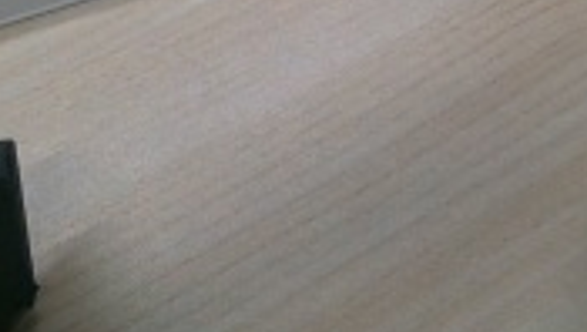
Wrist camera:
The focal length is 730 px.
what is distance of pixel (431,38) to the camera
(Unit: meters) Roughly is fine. 0.11 m.
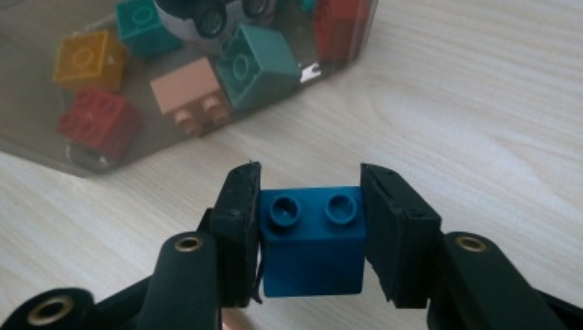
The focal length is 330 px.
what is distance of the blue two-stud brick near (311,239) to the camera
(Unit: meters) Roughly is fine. 0.09 m.
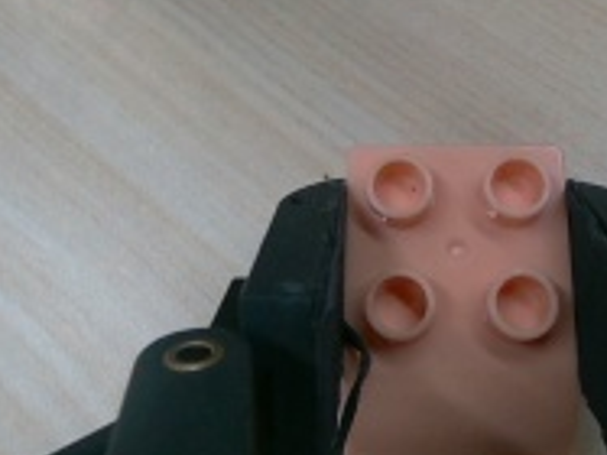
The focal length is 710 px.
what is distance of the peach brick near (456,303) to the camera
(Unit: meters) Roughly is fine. 0.09 m.
